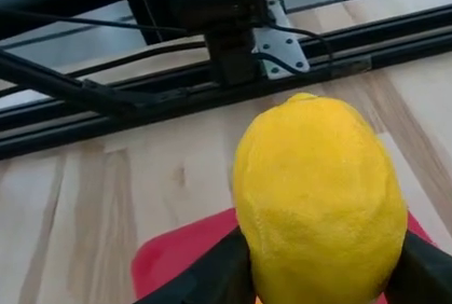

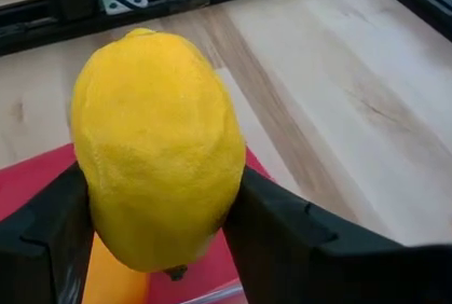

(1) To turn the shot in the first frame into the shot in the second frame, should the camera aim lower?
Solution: yes
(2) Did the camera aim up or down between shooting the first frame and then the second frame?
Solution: down
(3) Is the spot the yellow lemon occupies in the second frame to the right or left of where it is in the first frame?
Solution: left
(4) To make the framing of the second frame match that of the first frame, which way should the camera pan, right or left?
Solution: left
